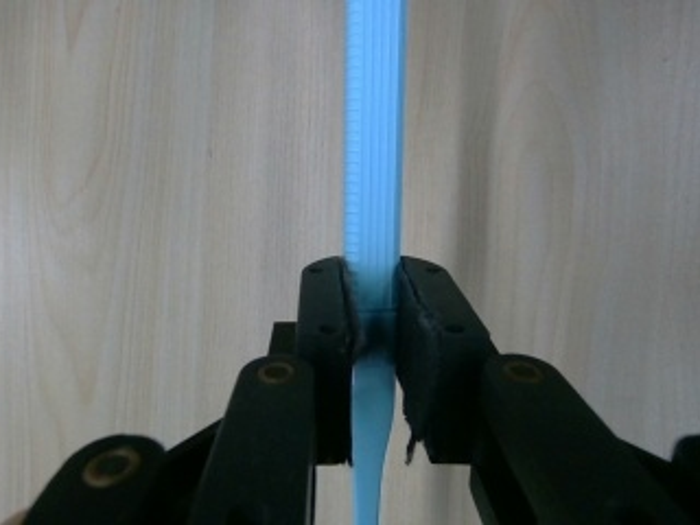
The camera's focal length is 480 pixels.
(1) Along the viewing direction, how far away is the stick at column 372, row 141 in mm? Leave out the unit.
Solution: 82
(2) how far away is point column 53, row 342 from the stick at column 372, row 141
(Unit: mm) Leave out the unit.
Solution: 195
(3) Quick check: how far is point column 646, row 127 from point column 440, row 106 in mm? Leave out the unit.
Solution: 72
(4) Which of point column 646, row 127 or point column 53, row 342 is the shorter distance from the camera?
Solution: point column 646, row 127
